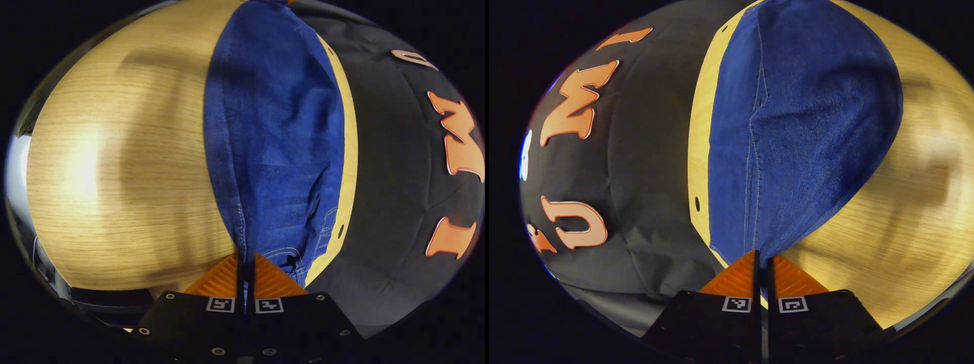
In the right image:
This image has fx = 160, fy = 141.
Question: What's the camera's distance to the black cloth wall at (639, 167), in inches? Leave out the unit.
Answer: 23.5

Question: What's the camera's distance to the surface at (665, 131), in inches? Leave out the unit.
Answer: 24.3

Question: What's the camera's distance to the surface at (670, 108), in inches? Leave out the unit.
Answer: 23.6

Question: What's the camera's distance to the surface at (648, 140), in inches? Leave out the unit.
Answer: 23.2

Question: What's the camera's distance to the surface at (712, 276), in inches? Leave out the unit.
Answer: 29.4

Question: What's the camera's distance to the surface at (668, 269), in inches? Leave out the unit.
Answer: 26.0

